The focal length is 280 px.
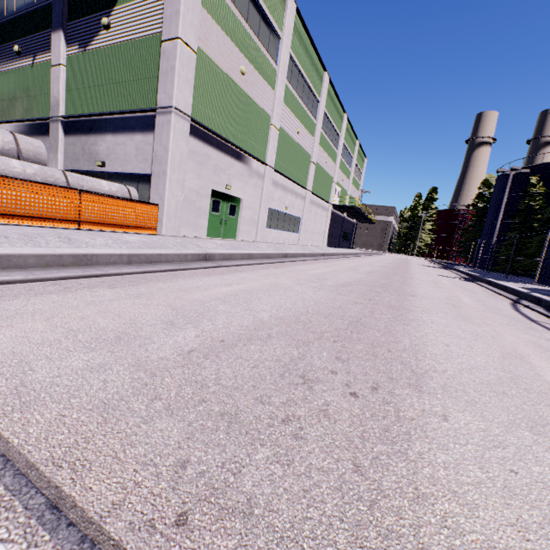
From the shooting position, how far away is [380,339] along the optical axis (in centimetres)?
289

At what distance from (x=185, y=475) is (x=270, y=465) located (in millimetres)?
333

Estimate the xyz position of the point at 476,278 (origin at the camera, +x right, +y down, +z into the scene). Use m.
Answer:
(10.23, 0.15, 13.95)

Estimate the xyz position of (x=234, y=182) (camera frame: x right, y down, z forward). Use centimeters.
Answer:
(-231, -524, 1559)

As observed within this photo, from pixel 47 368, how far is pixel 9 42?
82.0 ft

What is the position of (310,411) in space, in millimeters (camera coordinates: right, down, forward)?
(197, 751, 1516)

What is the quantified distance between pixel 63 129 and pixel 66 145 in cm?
84

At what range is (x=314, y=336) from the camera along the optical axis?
8.81ft

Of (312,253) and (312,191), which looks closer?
(312,253)

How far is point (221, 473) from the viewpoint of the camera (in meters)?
1.06

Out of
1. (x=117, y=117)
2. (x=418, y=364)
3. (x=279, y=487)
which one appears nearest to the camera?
(x=279, y=487)

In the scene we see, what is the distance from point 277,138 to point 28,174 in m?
14.1

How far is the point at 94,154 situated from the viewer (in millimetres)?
13547

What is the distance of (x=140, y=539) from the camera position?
81 centimetres

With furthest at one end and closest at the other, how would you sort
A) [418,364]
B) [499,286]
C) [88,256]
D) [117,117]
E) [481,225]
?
[481,225] → [117,117] → [499,286] → [88,256] → [418,364]

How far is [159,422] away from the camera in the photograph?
50.1 inches

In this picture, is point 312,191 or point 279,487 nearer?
point 279,487

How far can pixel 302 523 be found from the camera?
92 centimetres

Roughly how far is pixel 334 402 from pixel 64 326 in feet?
6.72

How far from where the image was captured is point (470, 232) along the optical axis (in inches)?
1725

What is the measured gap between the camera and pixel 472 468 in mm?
1267

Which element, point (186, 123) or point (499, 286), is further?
point (186, 123)

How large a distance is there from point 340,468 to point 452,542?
1.33 feet
